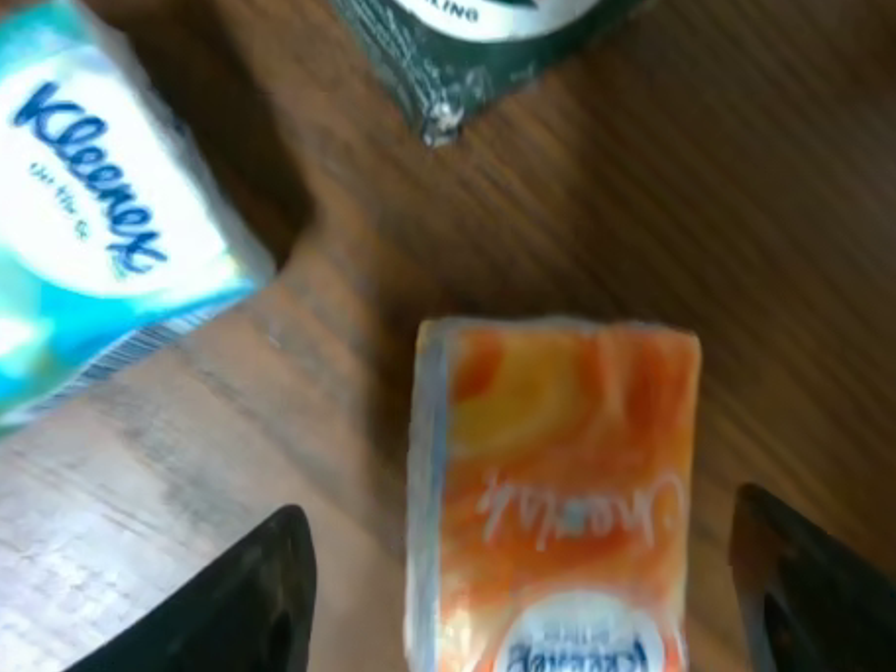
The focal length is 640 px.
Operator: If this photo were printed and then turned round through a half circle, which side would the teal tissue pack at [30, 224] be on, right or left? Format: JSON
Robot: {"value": "right"}
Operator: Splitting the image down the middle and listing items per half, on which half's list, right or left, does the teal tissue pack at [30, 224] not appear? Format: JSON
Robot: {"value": "right"}
